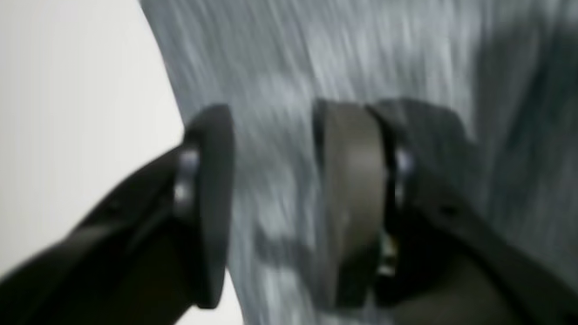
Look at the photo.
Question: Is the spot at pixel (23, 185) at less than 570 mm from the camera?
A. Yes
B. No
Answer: A

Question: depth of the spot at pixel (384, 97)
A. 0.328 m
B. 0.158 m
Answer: B

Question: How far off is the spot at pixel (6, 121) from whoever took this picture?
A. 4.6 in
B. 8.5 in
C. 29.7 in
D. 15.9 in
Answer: D

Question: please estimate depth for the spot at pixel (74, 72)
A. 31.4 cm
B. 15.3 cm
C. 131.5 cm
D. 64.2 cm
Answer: A

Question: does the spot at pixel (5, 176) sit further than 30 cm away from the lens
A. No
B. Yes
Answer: B

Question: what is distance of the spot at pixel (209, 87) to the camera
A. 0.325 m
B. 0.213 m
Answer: B

